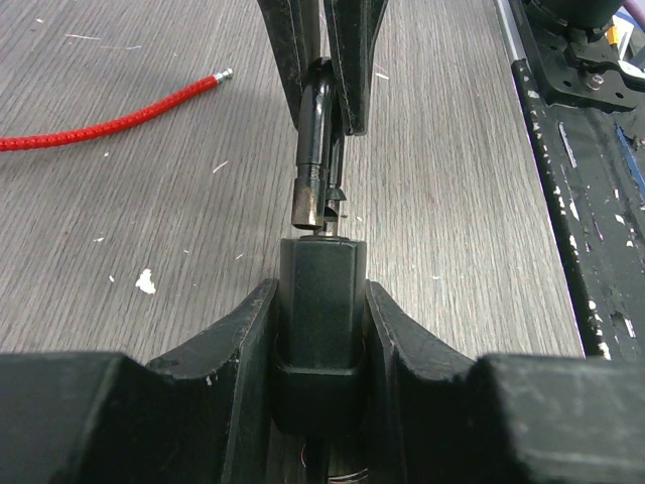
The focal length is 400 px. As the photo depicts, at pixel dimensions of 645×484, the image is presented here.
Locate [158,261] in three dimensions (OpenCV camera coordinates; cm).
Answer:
(-6.6, 0.7, 15.8)

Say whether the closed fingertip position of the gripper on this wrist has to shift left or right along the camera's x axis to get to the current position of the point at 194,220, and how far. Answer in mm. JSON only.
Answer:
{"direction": "left", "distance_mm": 54}

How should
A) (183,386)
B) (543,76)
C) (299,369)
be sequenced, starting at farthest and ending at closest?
(543,76) → (299,369) → (183,386)

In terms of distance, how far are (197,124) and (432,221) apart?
12.7cm

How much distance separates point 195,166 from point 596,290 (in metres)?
0.205

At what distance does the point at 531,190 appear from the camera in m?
0.221

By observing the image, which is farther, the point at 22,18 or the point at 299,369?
the point at 22,18

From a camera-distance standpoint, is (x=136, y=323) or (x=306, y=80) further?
(x=136, y=323)

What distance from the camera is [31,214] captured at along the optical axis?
158mm

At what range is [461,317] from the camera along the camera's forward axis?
0.566 ft

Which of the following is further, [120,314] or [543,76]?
[543,76]

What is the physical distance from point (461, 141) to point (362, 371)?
176 millimetres

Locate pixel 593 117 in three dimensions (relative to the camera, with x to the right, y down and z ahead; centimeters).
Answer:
(18.4, -8.6, 26.6)

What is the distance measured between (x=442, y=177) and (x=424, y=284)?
0.219 ft

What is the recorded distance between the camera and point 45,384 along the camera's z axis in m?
0.033

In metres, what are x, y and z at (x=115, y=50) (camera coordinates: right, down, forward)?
(-0.113, -0.105, 0.213)

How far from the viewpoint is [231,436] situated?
7.6cm

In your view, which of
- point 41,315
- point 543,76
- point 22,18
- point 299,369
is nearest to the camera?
point 299,369

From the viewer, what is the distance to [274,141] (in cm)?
20.2

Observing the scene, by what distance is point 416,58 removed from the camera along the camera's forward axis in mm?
262

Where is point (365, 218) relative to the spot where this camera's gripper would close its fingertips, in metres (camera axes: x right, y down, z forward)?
(0.022, -0.029, 0.039)

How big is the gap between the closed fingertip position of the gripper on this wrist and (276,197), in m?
0.056

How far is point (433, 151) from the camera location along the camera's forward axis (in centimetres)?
22.1

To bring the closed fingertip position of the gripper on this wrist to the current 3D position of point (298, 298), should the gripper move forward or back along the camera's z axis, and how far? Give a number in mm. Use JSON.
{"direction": "back", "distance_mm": 54}

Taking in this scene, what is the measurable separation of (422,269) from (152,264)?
0.381 ft

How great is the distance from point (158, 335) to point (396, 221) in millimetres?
116

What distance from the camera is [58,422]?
32 mm
